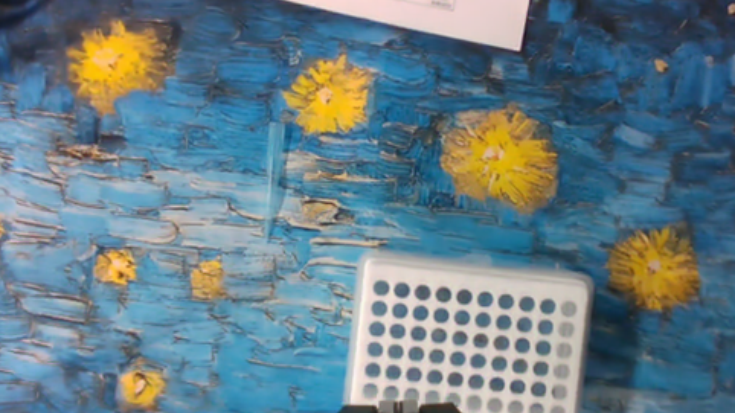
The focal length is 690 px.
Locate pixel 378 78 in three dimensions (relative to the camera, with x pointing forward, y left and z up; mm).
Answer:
(397, -7, 73)

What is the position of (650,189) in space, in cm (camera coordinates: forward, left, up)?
(38.5, -16.2, 1.0)

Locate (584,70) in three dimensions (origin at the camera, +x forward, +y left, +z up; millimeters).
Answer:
(386, -123, 77)

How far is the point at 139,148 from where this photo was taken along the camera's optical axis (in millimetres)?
407

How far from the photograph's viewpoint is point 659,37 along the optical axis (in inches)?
15.09

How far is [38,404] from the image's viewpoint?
0.413 meters

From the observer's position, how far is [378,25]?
39.5 cm

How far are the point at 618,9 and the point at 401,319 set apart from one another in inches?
8.37

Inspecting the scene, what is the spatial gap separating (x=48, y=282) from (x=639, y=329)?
1.123 ft

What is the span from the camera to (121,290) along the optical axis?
1.343 ft

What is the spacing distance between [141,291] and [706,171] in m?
0.332

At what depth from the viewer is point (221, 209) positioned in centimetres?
40.4

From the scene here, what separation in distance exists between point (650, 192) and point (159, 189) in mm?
282

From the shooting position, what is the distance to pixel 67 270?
16.19 inches

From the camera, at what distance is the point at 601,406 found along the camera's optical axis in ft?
1.277

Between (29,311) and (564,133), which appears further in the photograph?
(29,311)

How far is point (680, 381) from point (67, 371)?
1.163 ft

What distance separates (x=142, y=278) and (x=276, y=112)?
0.124 m

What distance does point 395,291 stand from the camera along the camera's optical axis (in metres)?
0.343
